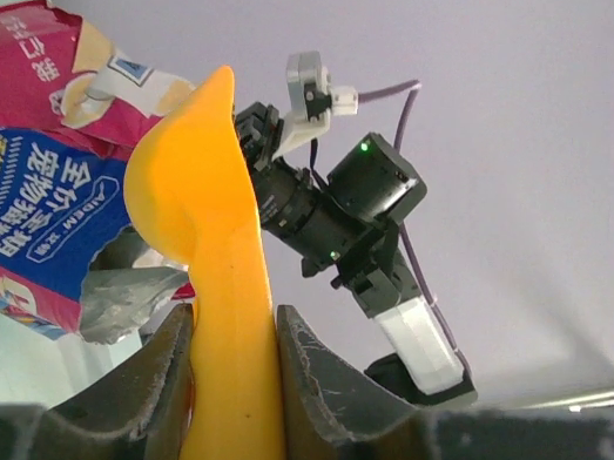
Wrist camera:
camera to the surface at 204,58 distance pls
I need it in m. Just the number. 0.835
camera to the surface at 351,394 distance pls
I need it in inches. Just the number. 3.2
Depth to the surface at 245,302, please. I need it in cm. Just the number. 13.2
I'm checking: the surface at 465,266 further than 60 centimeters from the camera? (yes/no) yes
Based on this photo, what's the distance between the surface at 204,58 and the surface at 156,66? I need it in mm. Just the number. 81
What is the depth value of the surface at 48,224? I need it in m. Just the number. 0.310
